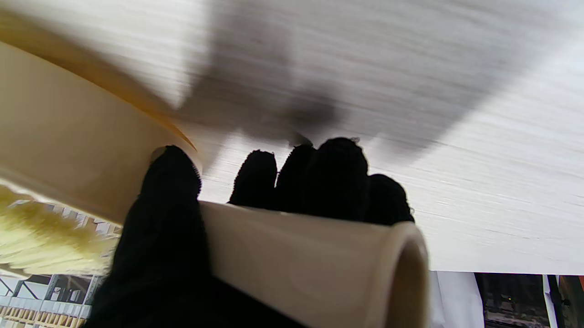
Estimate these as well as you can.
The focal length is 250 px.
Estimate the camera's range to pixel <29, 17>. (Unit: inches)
3.3 in

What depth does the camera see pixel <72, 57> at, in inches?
3.9 in

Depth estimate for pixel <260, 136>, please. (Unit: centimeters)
13.1 cm

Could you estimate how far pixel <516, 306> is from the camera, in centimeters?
233.3 cm

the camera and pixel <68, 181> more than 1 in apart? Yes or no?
Yes

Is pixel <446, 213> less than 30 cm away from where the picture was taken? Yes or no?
Yes

